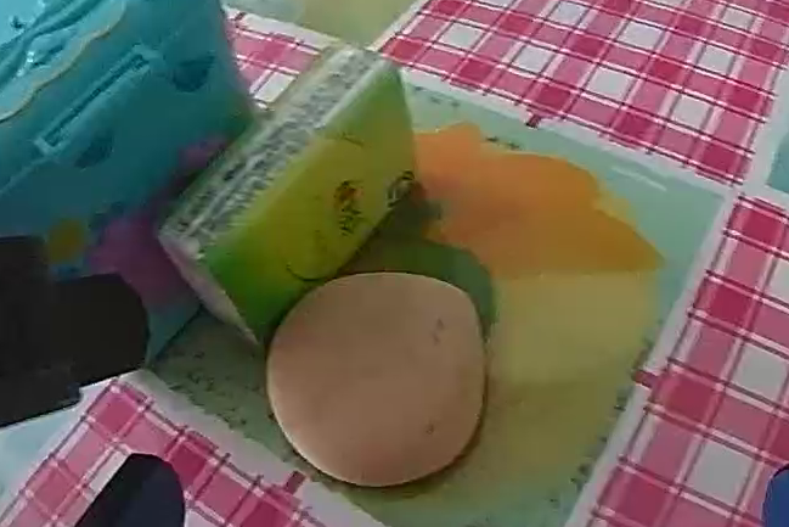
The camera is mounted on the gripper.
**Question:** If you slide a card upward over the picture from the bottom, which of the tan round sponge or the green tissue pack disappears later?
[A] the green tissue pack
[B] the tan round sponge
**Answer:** [A] the green tissue pack

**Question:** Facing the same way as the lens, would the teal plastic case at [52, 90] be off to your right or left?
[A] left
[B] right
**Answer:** [A] left

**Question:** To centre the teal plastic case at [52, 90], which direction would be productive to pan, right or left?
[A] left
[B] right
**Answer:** [A] left

